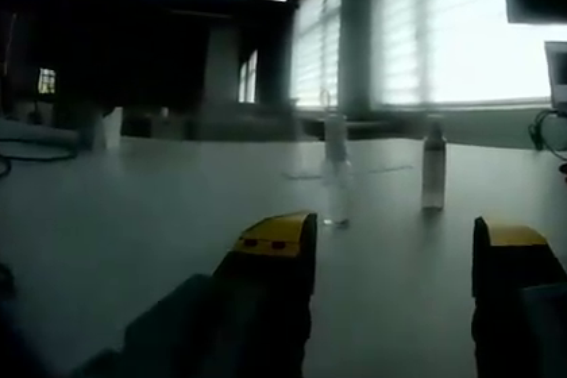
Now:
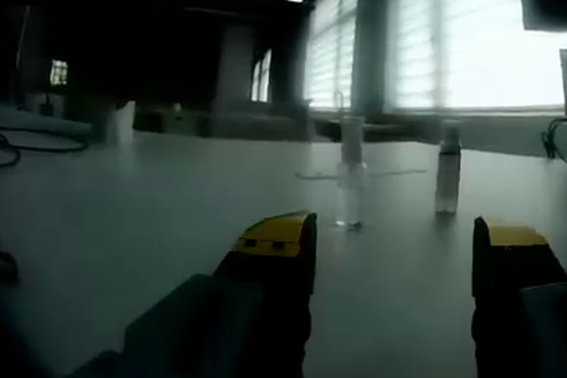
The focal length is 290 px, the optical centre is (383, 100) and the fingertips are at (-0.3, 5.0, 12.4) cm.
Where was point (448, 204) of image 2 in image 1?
[435, 200]
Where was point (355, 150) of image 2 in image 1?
[339, 148]
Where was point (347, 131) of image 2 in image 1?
[330, 130]
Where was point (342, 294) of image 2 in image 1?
[335, 293]
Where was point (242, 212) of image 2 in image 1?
[230, 215]
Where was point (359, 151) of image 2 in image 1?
[343, 150]
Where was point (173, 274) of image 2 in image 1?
[168, 276]
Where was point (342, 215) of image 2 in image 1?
[329, 213]
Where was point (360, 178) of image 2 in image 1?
[345, 176]
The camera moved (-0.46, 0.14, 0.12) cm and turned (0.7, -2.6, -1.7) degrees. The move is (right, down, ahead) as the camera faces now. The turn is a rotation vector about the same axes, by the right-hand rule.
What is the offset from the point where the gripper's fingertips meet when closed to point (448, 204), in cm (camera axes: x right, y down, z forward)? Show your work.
Match in image 1: (435, 200)
Lens distortion: small
Without the rotation = (435, 200) rotated by (-0.7, 2.6, 1.7) degrees = (446, 207)
Disparity in y = 207 − 204 = 3 px, too small to triangulate
Depth ≈ 34.3 cm
Right of the camera ≈ 8.3 cm
Down from the camera ≈ 13.2 cm
Offset = (right, down, depth) − fingertips = (8.3, 13.2, 34.3) − (-0.3, 5.0, 12.4) = (8.6, 8.2, 21.9) cm
Would the fingertips close on that exact spot? no
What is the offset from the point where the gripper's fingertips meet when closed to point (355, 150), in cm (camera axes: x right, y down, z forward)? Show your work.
Match in image 1: (339, 148)
Lens distortion: small
Without the rotation = (339, 148) rotated by (-0.7, 2.6, 1.7) degrees = (351, 150)
Disparity in x = 351 − 355 = -4 px, too small to triangulate
Depth ≈ 30.2 cm
Right of the camera = (x − centre x) × depth ÷ focal length = (355 − 383) × 30.2 ÷ 290 = -2.9 cm
Down from the camera = (y − centre y) × depth ÷ focal length = (150 − 100) × 30.2 ÷ 290 = 5.2 cm
Offset = (right, down, depth) − fingertips = (-2.9, 5.2, 30.2) − (-0.3, 5.0, 12.4) = (-2.6, 0.2, 17.8) cm
Would the fingertips close on that exact spot? no
